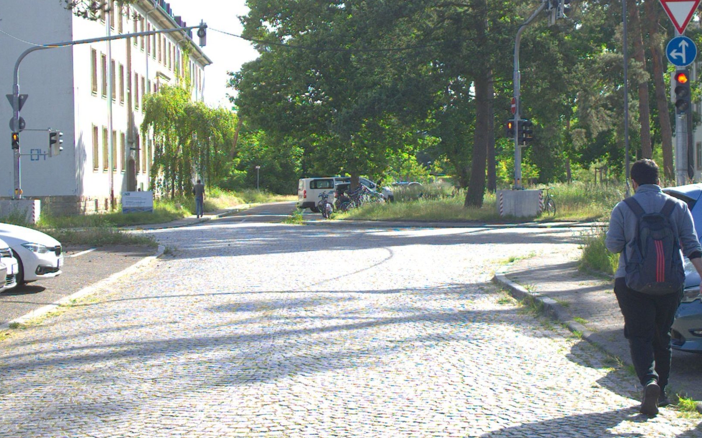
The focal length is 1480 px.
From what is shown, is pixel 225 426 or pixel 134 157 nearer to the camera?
pixel 225 426

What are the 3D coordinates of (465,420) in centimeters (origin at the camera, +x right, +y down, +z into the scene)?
(73, 127, 939)

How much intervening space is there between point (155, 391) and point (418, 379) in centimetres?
197

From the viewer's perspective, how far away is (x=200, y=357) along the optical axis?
12.8m

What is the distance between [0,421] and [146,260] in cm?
1963

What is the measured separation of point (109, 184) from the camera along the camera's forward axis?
67418mm

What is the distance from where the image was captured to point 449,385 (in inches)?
431

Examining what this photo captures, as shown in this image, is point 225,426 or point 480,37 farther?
point 480,37

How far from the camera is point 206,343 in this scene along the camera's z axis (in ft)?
45.7

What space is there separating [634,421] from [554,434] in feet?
3.35

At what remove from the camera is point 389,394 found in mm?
10570

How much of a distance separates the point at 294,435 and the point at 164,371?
11.0 feet

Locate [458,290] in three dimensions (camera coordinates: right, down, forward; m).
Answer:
(1.50, 0.99, 20.61)

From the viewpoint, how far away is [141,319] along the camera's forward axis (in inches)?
660

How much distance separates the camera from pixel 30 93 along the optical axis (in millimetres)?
52815

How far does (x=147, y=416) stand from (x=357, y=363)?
9.40 ft

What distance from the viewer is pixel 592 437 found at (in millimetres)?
8917

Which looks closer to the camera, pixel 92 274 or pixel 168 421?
pixel 168 421

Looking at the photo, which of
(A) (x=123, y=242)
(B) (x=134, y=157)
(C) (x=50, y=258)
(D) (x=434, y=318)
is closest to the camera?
(D) (x=434, y=318)

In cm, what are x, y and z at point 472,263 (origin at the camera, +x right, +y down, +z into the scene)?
(221, 81, 2708)

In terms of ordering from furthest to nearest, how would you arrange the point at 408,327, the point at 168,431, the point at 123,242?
1. the point at 123,242
2. the point at 408,327
3. the point at 168,431

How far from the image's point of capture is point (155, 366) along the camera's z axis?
12236 millimetres

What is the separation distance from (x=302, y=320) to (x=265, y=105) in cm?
5503
